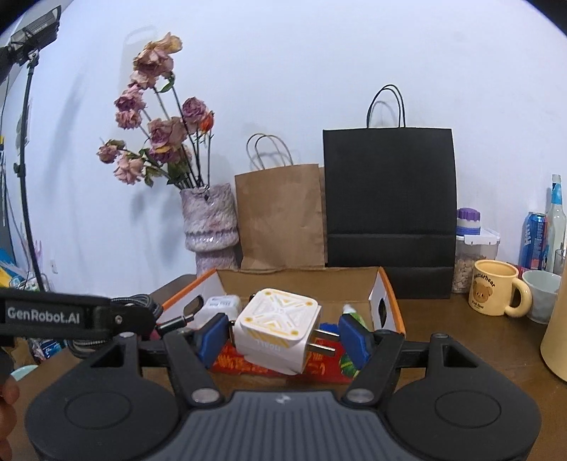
Question: What's the distance from my viewpoint to the yellow bear mug at pixel column 494, row 293? Answer in cm. A rough figure will do.
Answer: 34cm.

Question: What's the distance from my viewpoint to the white cube plug charger at pixel column 276, row 330? Answer in cm. A rough figure will do.
Answer: 12cm.

Question: What's the distance from my viewpoint to pixel column 164, row 188? Answer in cm. A rough figure will do.
Answer: 72cm.

Question: What's the distance from my viewpoint to pixel column 366, row 312? Answer in cm. A rough figure will do.
Answer: 44cm.

Question: What's the distance from my viewpoint to pixel column 112, row 137? Answer in cm. A rough figure will do.
Answer: 73cm.

